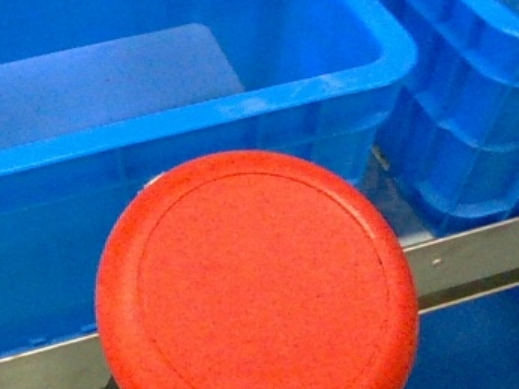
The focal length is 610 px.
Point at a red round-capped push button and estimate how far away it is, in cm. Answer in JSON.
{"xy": [258, 308], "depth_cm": 6.4}
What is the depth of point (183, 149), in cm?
25.8
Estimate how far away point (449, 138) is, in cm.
34.7
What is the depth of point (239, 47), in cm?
48.8
